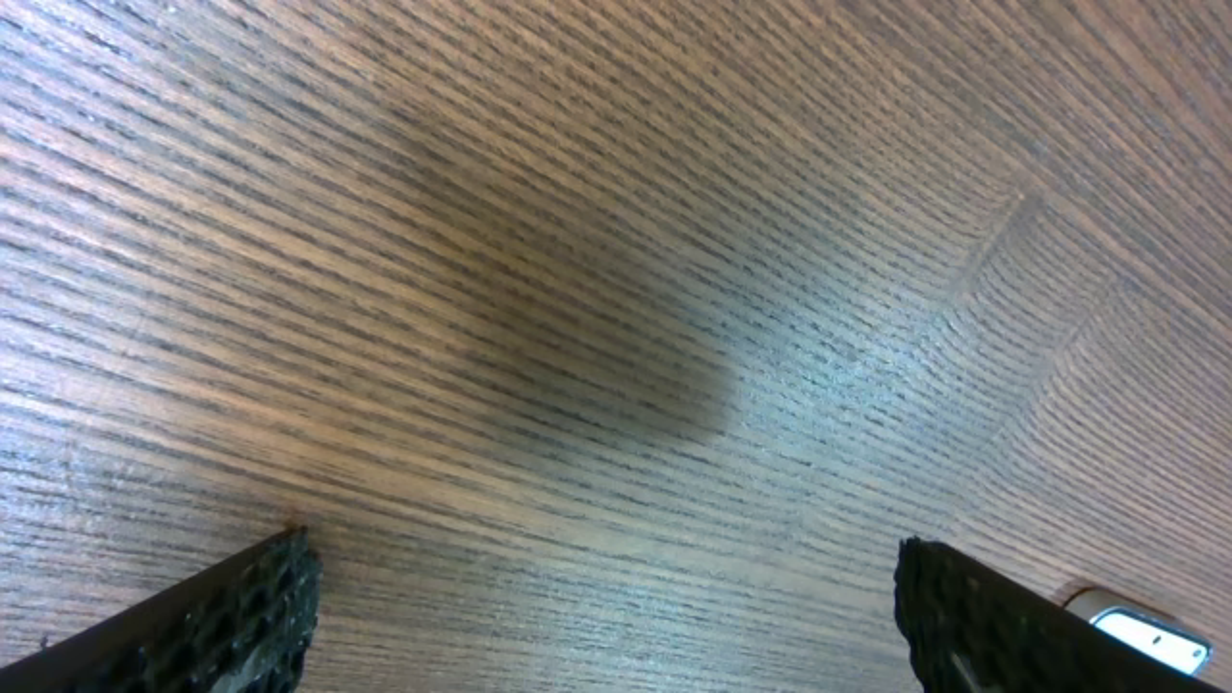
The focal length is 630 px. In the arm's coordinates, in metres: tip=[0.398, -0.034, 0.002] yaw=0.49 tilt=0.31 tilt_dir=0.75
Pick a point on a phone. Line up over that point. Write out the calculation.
Phone: pixel (1140, 626)
Where the gripper would land: (583, 506)
Offset right in the picture ≈ 0.161 m
Offset up in the picture ≈ -0.070 m
Picture right, in the arm's axes = (cos(yaw), sin(yaw)) = (cos(0.49), sin(0.49)) = (0.882, 0.471)
Picture up, in the arm's axes = (-sin(yaw), cos(yaw)) = (-0.471, 0.882)
Move = offset right * picture right + offset up * picture up = 0.161 * (0.882, 0.471) + (-0.070) * (-0.471, 0.882) = (0.175, 0.014) m
Target = tip + move = (0.398, -0.034) + (0.175, 0.014) = (0.573, -0.020) m
Length of the move = sqrt(0.175^2 + 0.014^2) = 0.176 m
Lined up already (within 0.02 m)? 0.176 >= 0.02, so no
